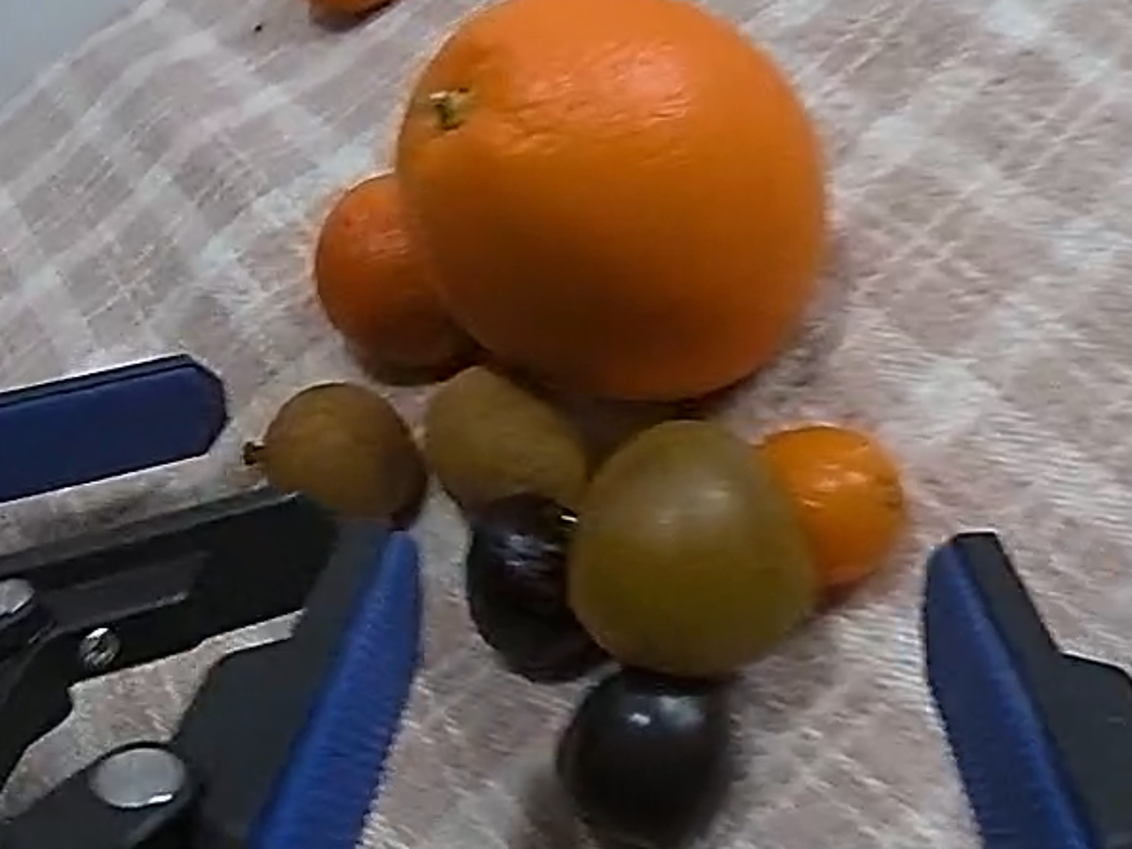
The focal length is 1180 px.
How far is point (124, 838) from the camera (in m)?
0.067
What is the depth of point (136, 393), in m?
0.190
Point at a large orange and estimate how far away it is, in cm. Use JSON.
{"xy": [605, 158], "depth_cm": 16.0}
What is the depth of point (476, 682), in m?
0.175
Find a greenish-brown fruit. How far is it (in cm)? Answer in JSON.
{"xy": [689, 562], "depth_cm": 14.2}
